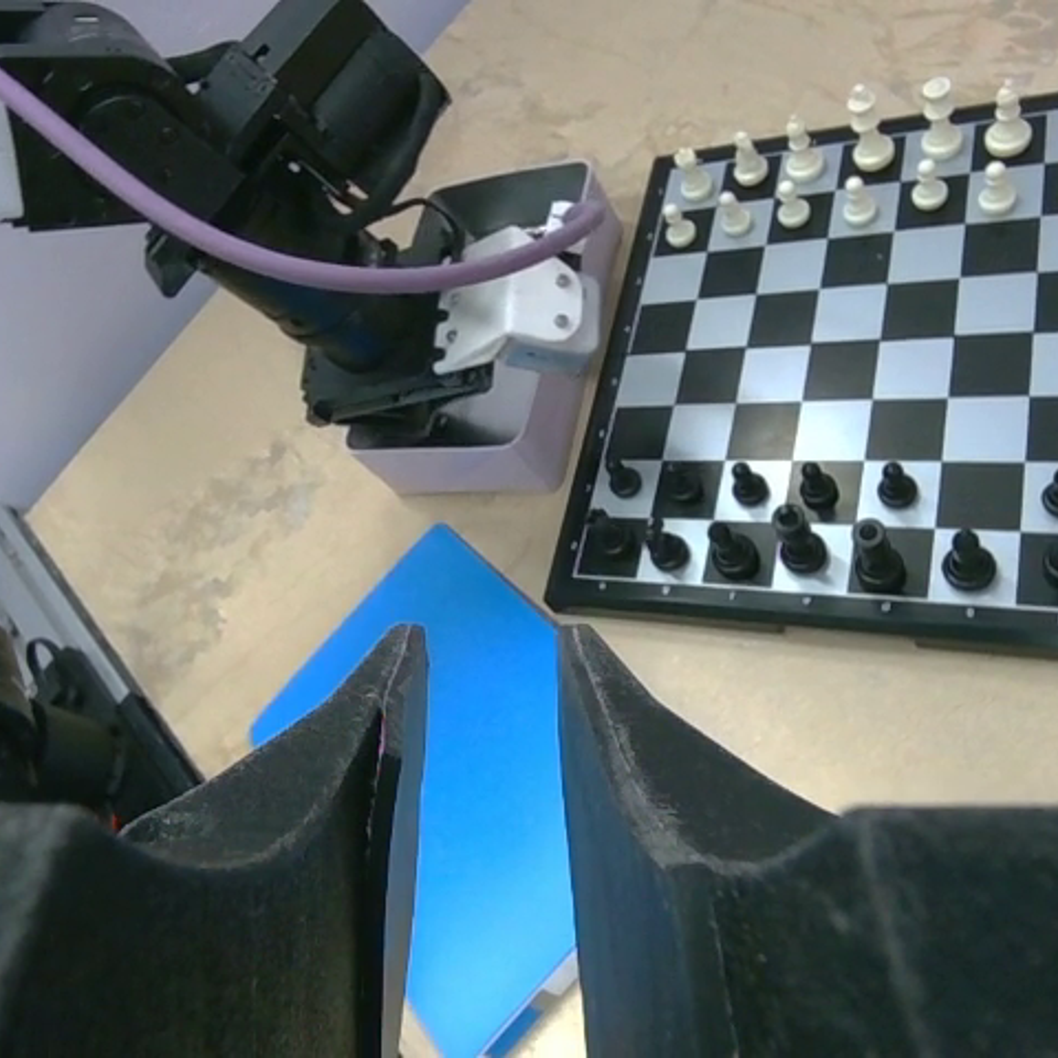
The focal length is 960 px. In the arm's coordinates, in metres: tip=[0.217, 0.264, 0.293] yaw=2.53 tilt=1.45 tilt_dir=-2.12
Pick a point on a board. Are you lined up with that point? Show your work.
Board: pixel (966, 342)
Where the gripper would land if lowered straight down: (826, 911)
Error right in the picture ~ 0.102 m
Error up in the picture ~ 0.229 m
Picture right, in the arm's axes = (cos(yaw), sin(yaw)) = (cos(2.53), sin(2.53)) = (-0.819, 0.574)
Picture up, in the arm's axes = (-sin(yaw), cos(yaw)) = (-0.574, -0.819)
Move = error right * picture right + error up * picture up = 0.102 * (-0.819, 0.574) + 0.229 * (-0.574, -0.819) = (-0.215, -0.129) m
New position = tip + move = (0.217, 0.264) + (-0.215, -0.129) = (0.002, 0.135) m
Length of the move = sqrt((-0.215)**2 + (-0.129)**2) = 0.251 m
Lined up (within 0.02 m)? 0.251 >= 0.02, so no
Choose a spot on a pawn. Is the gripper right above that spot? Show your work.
Pawn: pixel (999, 188)
Where the gripper would land if lowered straight down: (826, 911)
Error right in the picture ~ 0.134 m
Error up in the picture ~ 0.303 m
Picture right, in the arm's axes = (cos(yaw), sin(yaw)) = (cos(2.53), sin(2.53)) = (-0.819, 0.574)
Picture up, in the arm's axes = (-sin(yaw), cos(yaw)) = (-0.574, -0.819)
Move = error right * picture right + error up * picture up = 0.134 * (-0.819, 0.574) + 0.303 * (-0.574, -0.819) = (-0.284, -0.171) m
New position = tip + move = (0.217, 0.264) + (-0.284, -0.171) = (-0.067, 0.093) m
Length of the move = sqrt((-0.284)**2 + (-0.171)**2) = 0.332 m
Lined up (within 0.02 m)? 0.332 >= 0.02, so no
